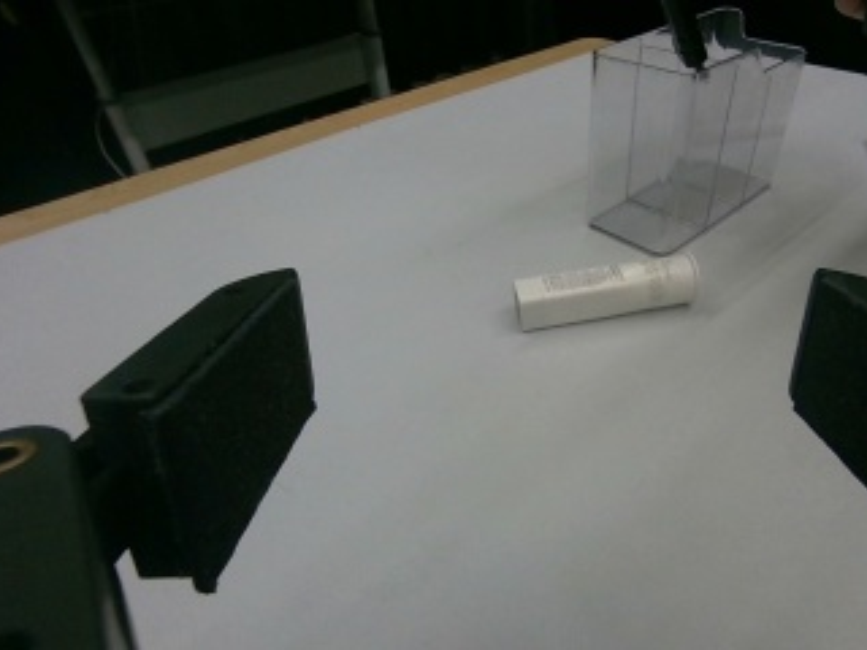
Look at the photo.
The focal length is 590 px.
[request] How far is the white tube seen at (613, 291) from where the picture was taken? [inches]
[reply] 11.1 in or so.
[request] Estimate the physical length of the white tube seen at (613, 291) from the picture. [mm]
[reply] Roughly 88 mm.
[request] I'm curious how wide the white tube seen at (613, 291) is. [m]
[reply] 0.024 m, roughly.
